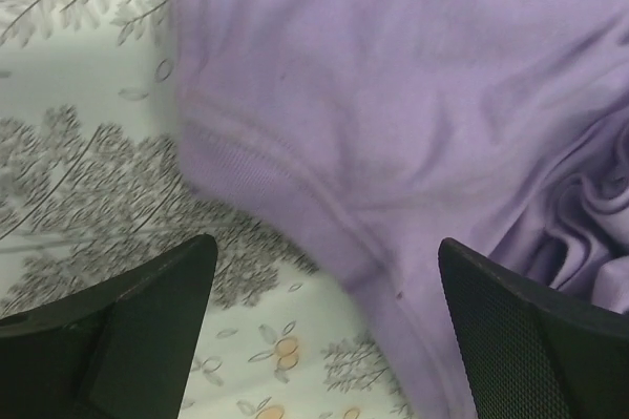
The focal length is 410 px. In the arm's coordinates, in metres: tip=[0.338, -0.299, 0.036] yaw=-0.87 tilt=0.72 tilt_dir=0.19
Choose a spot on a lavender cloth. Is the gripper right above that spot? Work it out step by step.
Lavender cloth: pixel (389, 98)
Spot straight below the gripper: (311, 235)
Gap right in the picture: about 0.028 m
Gap up in the picture: about 0.052 m
Picture right, in the arm's axes = (cos(yaw), sin(yaw)) = (cos(-0.87), sin(-0.87)) = (0.645, -0.764)
Picture up, in the arm's axes = (-sin(yaw), cos(yaw)) = (0.764, 0.645)
Move = gap right * picture right + gap up * picture up = 0.028 * (0.645, -0.764) + 0.052 * (0.764, 0.645) = (0.058, 0.012) m
New position = tip + move = (0.338, -0.299) + (0.058, 0.012) = (0.396, -0.287) m
Length of the move = sqrt(0.058^2 + 0.012^2) = 0.059 m
Lined up (within 0.02 m)? 0.059 >= 0.02, so no
